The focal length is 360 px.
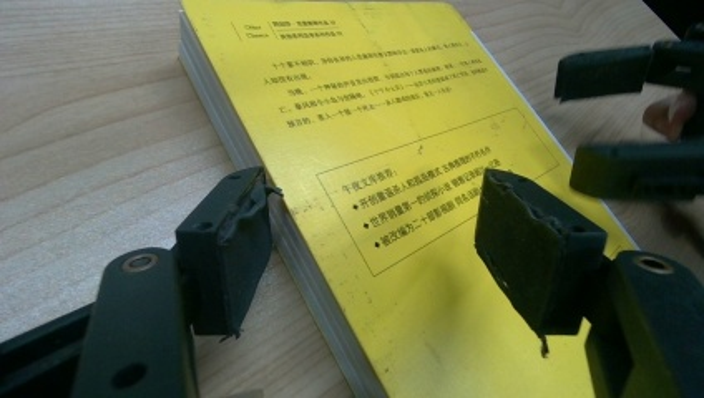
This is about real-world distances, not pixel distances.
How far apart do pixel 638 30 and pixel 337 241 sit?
40.2 centimetres

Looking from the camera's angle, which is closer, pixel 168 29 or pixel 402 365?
pixel 402 365

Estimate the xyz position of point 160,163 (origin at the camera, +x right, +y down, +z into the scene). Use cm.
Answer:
(-6.0, -1.1, 11.2)

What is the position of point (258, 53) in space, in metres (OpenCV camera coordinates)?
(-0.031, -0.048, 0.118)

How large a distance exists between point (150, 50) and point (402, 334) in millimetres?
128

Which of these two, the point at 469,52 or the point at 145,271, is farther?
the point at 469,52

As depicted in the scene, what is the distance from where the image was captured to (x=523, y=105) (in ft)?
0.585

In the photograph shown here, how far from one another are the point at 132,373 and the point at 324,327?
6.2cm

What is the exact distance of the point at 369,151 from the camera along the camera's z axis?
121mm

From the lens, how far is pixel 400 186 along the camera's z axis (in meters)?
0.120

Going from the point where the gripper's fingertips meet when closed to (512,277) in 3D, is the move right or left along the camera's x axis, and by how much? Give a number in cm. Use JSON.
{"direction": "right", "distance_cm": 2.8}

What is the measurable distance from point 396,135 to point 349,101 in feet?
0.067

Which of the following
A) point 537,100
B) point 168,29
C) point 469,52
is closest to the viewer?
point 168,29

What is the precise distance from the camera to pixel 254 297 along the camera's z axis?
0.106 metres

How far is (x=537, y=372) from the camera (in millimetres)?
107

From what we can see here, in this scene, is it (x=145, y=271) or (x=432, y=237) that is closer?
(x=145, y=271)

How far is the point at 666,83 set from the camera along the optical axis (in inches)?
7.42

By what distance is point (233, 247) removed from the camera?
0.070m

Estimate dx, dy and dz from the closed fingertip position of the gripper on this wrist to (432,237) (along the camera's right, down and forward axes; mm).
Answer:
(16, 5, 3)

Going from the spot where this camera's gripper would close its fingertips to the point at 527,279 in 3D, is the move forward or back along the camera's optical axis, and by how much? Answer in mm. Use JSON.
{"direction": "back", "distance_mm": 35}

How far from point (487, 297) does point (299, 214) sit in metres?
0.062

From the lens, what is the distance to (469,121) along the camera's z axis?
152mm

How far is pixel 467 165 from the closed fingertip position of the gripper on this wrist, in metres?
0.048

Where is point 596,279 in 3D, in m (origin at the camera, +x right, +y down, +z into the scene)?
(0.048, 0.016, 0.070)

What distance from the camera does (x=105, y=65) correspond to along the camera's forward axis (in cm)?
11.9

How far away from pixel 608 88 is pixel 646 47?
0.024 metres

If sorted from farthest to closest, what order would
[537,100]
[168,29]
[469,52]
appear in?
[537,100]
[469,52]
[168,29]
